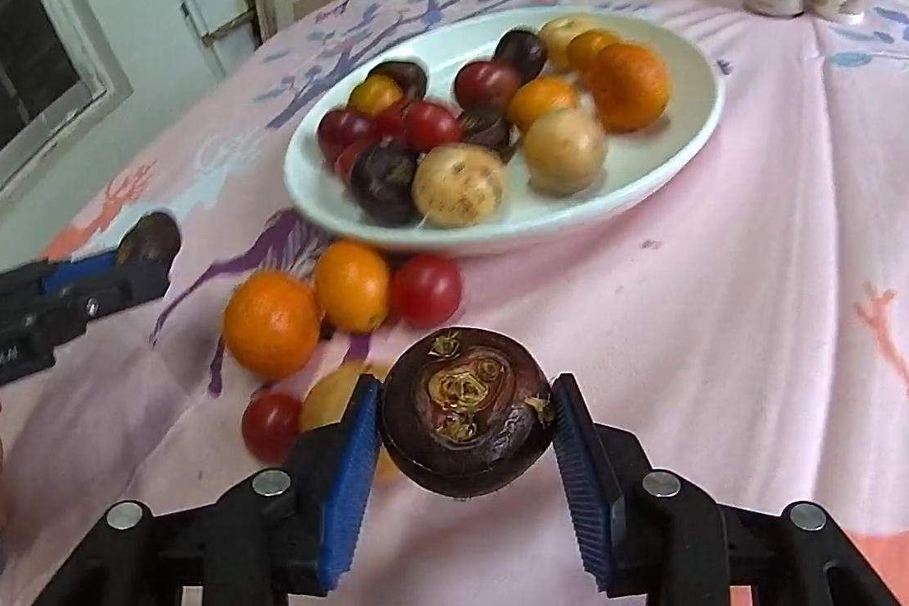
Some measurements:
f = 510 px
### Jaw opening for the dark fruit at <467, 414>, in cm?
4.0 centimetres

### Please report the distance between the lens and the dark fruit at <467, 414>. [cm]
10.6 centimetres

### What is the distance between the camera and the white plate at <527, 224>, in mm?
189 millimetres

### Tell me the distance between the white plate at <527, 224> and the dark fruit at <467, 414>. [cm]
9.8 centimetres

